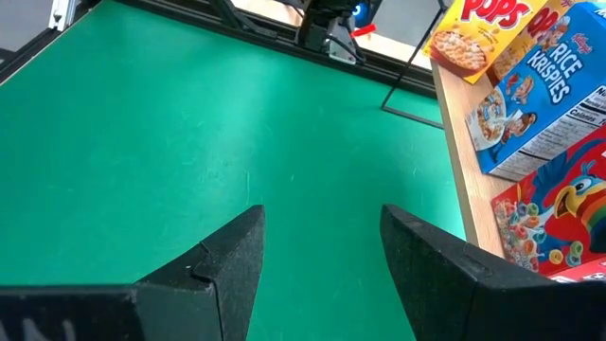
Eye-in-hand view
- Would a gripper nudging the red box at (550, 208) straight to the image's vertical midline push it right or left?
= left
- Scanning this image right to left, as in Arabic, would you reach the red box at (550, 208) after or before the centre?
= before
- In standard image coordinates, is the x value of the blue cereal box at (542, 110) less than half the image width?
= no
